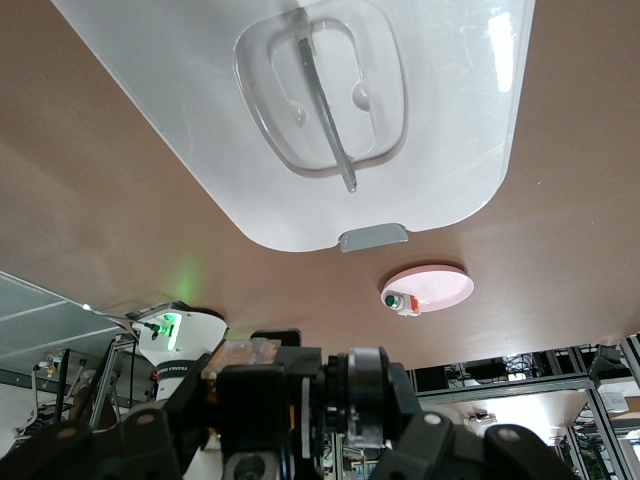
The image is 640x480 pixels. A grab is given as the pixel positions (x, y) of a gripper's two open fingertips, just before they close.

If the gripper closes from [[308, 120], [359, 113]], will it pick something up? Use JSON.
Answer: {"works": true}

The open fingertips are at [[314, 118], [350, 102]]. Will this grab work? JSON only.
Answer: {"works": true}

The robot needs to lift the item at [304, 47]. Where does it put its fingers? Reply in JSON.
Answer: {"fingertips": [[310, 116], [354, 104]]}

